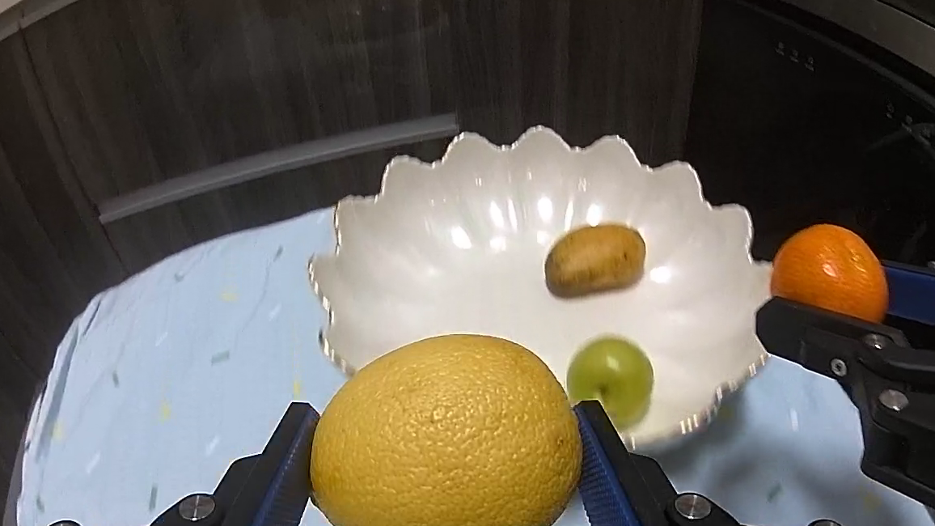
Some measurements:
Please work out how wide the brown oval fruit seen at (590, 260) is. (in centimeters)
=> 4.6 cm or so.
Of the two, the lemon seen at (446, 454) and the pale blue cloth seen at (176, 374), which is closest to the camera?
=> It's the lemon.
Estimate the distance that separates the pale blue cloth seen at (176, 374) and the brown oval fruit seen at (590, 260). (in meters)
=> Looks like 0.301 m.
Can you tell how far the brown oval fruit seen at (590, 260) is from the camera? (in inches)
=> The depth is 12.7 in.
